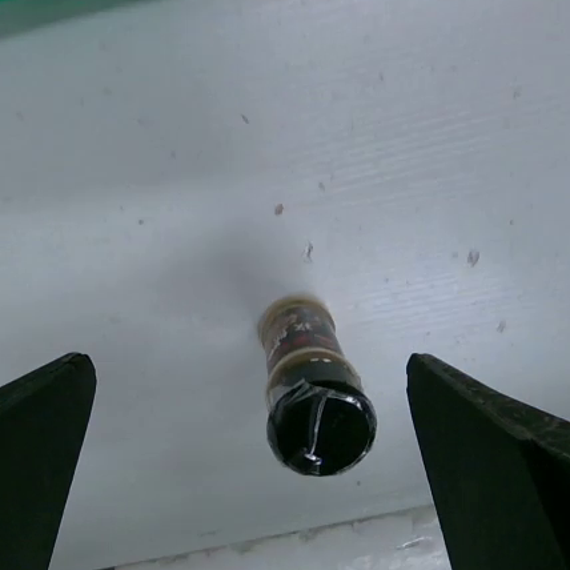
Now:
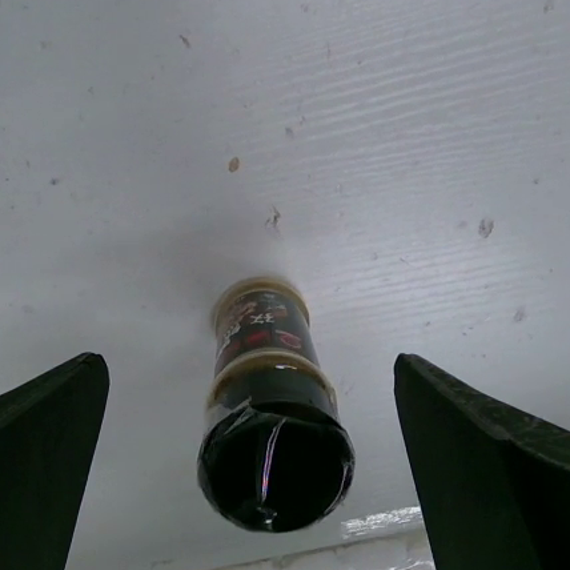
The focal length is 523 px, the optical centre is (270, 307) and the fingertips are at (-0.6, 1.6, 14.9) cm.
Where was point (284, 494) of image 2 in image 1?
[327, 446]
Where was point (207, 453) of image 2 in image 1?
[275, 416]
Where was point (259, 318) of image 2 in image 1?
[300, 326]
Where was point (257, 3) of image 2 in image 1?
[299, 92]
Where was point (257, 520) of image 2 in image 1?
[308, 465]
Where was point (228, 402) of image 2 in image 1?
[287, 382]
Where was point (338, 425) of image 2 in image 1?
[365, 397]
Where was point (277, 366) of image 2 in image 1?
[319, 359]
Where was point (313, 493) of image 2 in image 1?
[348, 444]
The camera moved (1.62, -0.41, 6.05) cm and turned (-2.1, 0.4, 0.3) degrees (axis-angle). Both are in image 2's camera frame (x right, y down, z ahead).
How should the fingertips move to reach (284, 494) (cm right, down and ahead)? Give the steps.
Match in image 1: (327, 446)
Lens distortion: small
With the camera's turn undone = (327, 446) rotated by (2.1, -0.4, -0.3) degrees = (323, 425)
Shift in y = 425 - 494 = -69 px
Pixels from centre = 425 - 307 = 118 px
Depth = (focal length × move down - pixels from centre × move ahead) / shift = (523 × (-0.41) - 118 × 6.05) / (-69) = (-214.43 - 713.9) / (-69) = -928.33 / (-69) = 13.5 cm
Right of the camera = (x - centre x) × depth / focal length = (284 - 270) × 13.5 / 523 = 0.4 cm
Down from the camera = (y - centre y) × depth / focal length = (494 - 307) × 13.5 / 523 = 4.8 cm
Offset = (right, down, depth) - fingertips = (0.4, 4.8, 13.5) - (-0.6, 1.6, 14.9) = (1.0, 3.2, -1.4) cm
Between the fingers? maybe
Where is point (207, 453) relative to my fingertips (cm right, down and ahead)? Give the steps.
Match in image 1: (275, 416)
Lens distortion: small
With the camera's turn undone = (275, 416) rotated by (2.1, -0.4, -0.3) degrees = (272, 396)
Shift in x = 272 - 207 = 65 px
Pixels from centre = 272 - 270 = 2 px
Depth = (focal length × move right - pixels from centre × move ahead) / shift = (523 × 1.62 - 2 × 6.05) / 65 = (847.26 - 12.1) / 65 = 835.16 / 65 = 12.8 cm
Right of the camera = (x - centre x) × depth / focal length = (207 - 270) × 12.8 / 523 = -1.5 cm
Down from the camera = (y - centre y) × depth / focal length = (453 - 307) × 12.8 / 523 = 3.6 cm
Offset = (right, down, depth) - fingertips = (-1.5, 3.6, 12.8) - (-0.6, 1.6, 14.9) = (-0.9, 2.0, -2.1) cm
Between the fingers? maybe
